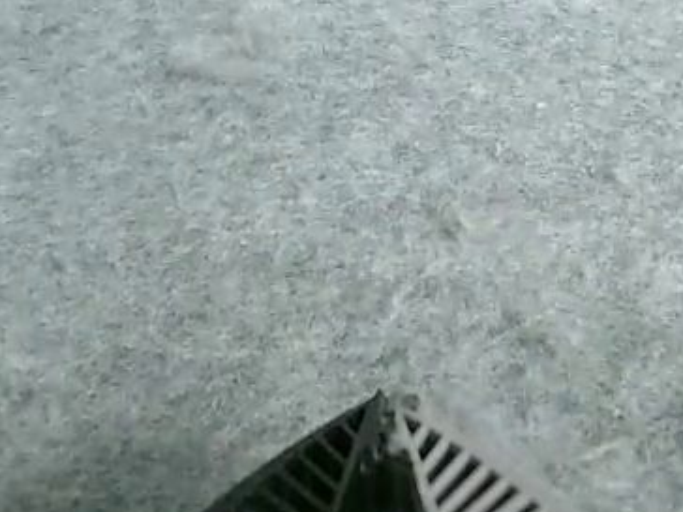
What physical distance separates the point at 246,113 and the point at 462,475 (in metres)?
0.189

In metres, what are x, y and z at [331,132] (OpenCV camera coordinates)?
(-0.003, -0.039, 0.271)

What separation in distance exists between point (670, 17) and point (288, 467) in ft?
0.868

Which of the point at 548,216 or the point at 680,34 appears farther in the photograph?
the point at 680,34

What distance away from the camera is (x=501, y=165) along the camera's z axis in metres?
0.261

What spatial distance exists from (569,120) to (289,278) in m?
0.111

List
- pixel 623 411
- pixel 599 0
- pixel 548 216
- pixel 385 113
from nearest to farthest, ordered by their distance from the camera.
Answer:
pixel 623 411 → pixel 548 216 → pixel 385 113 → pixel 599 0

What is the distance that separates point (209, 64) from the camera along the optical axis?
0.960ft

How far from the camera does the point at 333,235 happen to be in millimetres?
242

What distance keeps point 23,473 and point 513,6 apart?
230mm

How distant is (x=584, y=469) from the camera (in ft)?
0.632

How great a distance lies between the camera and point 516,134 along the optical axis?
0.888 ft

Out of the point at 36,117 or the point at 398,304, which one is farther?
the point at 36,117

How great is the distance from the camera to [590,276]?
0.759ft

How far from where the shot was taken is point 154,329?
221 mm

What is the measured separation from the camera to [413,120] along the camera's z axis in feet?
0.901

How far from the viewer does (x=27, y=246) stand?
0.788 ft

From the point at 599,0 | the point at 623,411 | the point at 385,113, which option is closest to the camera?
the point at 623,411

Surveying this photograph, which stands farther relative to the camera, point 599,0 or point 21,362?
point 599,0

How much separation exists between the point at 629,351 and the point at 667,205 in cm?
5.8

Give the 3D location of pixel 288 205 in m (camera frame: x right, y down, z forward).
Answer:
(-0.015, -0.015, 0.250)

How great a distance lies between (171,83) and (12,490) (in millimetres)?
143

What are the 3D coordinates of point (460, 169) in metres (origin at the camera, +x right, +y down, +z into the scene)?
(0.037, -0.027, 0.260)
